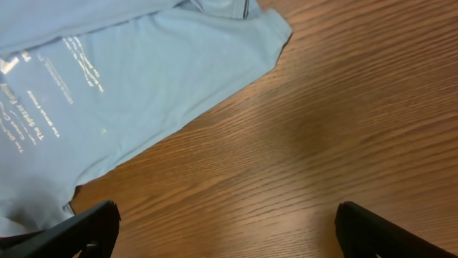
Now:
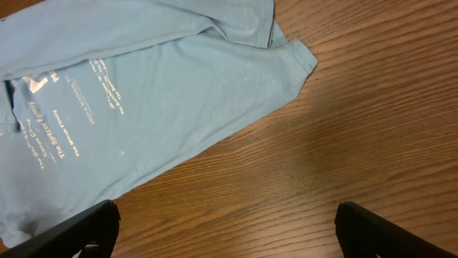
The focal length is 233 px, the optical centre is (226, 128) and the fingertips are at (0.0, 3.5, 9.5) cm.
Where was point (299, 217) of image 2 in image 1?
[280, 184]
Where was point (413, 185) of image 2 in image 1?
[382, 147]
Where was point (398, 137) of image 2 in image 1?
[368, 103]
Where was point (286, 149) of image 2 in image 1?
[265, 120]
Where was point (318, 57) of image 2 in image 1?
[293, 27]
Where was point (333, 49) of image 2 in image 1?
[306, 19]
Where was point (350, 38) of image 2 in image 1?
[322, 8]
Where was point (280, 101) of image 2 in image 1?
[258, 72]
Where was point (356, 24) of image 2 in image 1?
out of view
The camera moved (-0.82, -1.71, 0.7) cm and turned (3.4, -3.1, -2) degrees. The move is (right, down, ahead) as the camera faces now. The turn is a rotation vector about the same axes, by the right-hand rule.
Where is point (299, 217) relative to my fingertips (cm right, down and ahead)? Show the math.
In image 1: (280, 184)
Lens distortion: small
Without the rotation = (280, 184) rotated by (-3.4, 3.1, 2) degrees = (292, 202)
Disparity in y = 202 − 217 = -15 px
Pixels from centre = 202 − 128 = 74 px
Depth = (focal length × move down − pixels from centre × move ahead) ÷ disparity = (233 × (-1.71) − 74 × 0.7) ÷ (-15) = (-398.43 − 51.8) ÷ (-15) = -450.23 ÷ (-15) = 30.0 cm
Right of the camera = (x − centre x) × depth ÷ focal length = (299 − 226) × 30.0 ÷ 233 = 9.4 cm
Down from the camera = (y − centre y) × depth ÷ focal length = (217 − 128) × 30.0 ÷ 233 = 11.5 cm
From the fingertips = (right, down, depth) − fingertips = (9.4, 11.5, 30.0) − (0.0, 3.5, 9.5) = (9.4, 8.0, 20.5) cm
Between the fingers? no
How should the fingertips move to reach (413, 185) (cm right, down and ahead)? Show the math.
In image 1: (382, 147)
Lens distortion: small
Without the rotation = (382, 147) rotated by (-3.4, 3.1, 2) degrees = (401, 168)
Disparity in y = 168 − 185 = -17 px
Pixels from centre = 168 − 128 = 40 px
Depth = (focal length × move down − pixels from centre × move ahead) ÷ disparity = (233 × (-1.71) − 40 × 0.7) ÷ (-17) = (-398.43 − 28) ÷ (-17) = -426.43 ÷ (-17) = 25.1 cm
Right of the camera ≈ 20.5 cm
Down from the camera ≈ 6.2 cm
From the fingertips = (right, down, depth) − fingertips = (20.5, 6.2, 25.1) − (0.0, 3.5, 9.5) = (20.5, 2.7, 15.6) cm
Between the fingers? no
